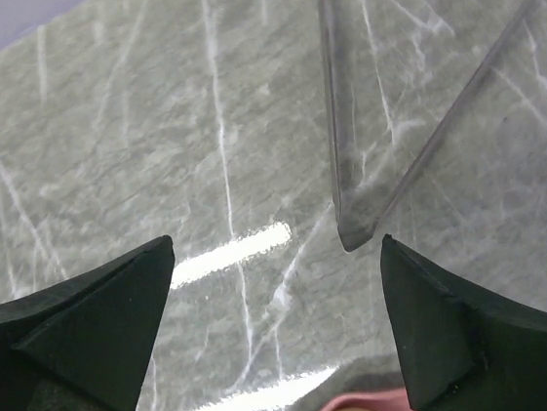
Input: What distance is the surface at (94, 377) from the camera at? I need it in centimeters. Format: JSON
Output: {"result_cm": 9.4}
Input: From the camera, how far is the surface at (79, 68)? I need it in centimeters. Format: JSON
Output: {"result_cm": 30.6}
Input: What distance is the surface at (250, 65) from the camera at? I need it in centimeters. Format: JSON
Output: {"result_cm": 27.2}
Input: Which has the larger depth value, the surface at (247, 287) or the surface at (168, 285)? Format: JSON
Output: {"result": "surface at (247, 287)"}
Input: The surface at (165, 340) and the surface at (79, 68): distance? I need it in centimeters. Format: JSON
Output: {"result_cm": 22.2}
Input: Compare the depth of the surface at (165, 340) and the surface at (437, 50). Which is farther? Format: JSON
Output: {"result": "surface at (165, 340)"}
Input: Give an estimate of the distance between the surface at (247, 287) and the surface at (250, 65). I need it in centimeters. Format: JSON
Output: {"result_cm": 15.7}
